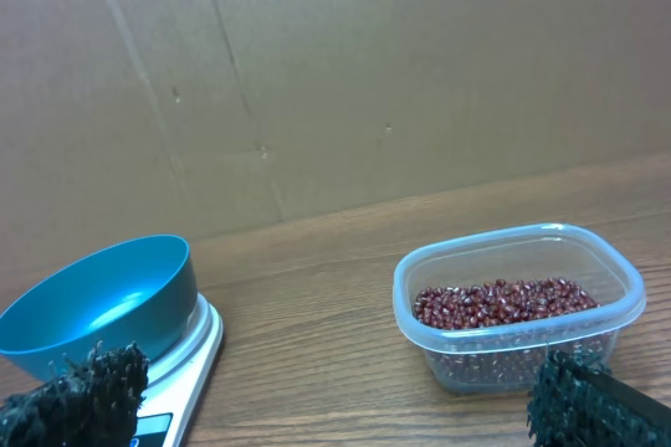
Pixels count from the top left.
Would a 300 millimeters advance of the TCP along its approach vector fall short of the scale at pixel (178,373)? Return a boolean.
False

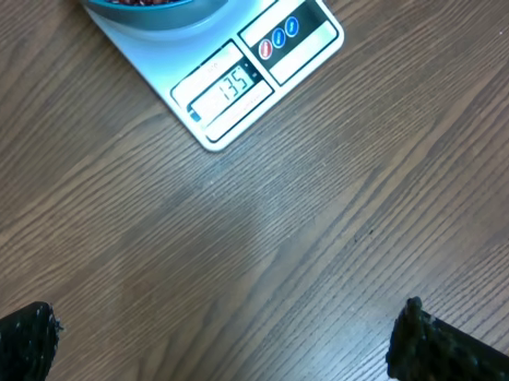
Would a 600 millimeters advance of the TCP along its approach vector fall short of the scale at pixel (222,66)? Return a boolean.
False

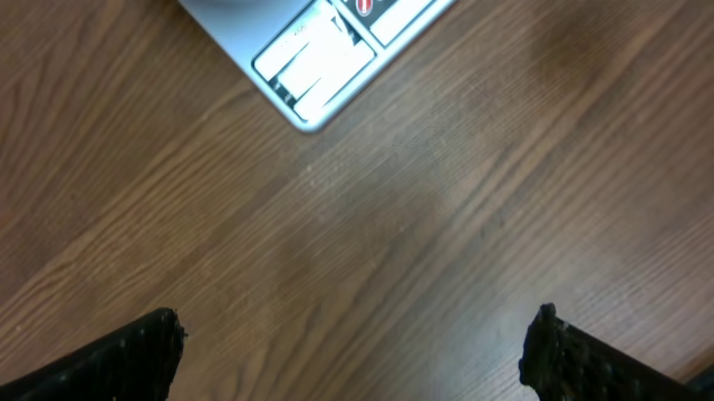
Would a 90 millimeters advance of the TCP along its approach vector fall short of the scale at pixel (310,48)? Return a boolean.
True

